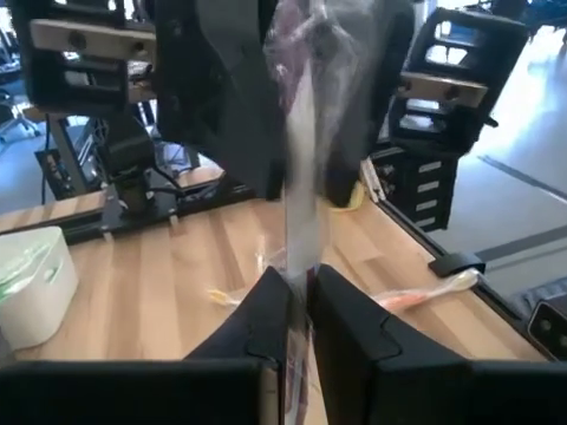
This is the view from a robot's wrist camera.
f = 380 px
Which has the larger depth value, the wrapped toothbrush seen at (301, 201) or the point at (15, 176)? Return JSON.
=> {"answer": "point at (15, 176)"}
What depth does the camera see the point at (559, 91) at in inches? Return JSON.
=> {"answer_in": 134.6}
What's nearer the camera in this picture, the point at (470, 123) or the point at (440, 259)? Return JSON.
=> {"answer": "point at (470, 123)"}
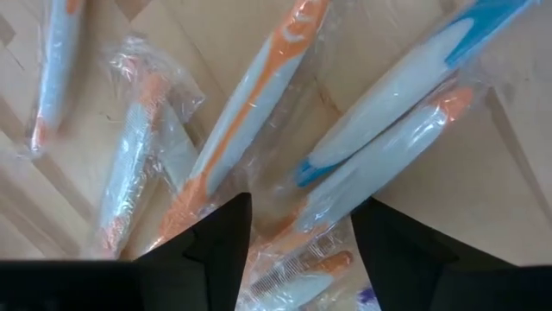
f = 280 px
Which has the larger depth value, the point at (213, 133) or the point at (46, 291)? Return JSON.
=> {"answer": "point at (213, 133)"}
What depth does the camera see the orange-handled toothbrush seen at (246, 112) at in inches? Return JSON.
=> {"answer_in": 3.2}
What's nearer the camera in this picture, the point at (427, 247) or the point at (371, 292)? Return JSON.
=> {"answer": "point at (427, 247)"}
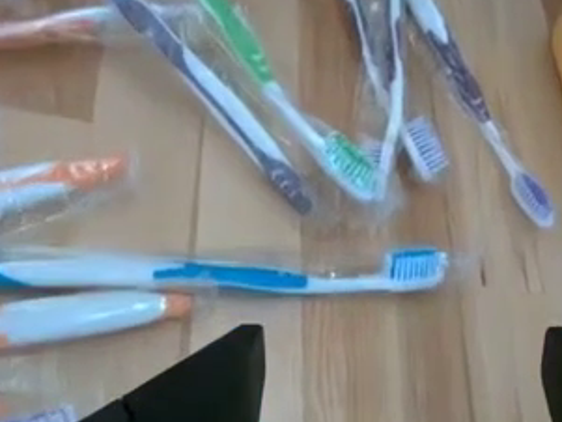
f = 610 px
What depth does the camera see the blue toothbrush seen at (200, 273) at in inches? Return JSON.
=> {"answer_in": 9.0}
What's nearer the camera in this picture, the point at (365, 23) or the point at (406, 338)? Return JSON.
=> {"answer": "point at (406, 338)"}
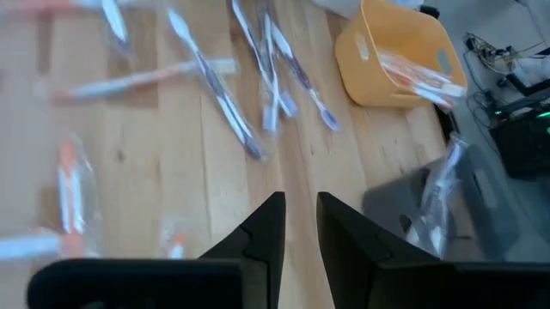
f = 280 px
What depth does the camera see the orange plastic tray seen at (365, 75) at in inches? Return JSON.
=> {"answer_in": 14.8}
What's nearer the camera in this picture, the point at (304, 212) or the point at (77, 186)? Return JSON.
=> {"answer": "point at (77, 186)"}
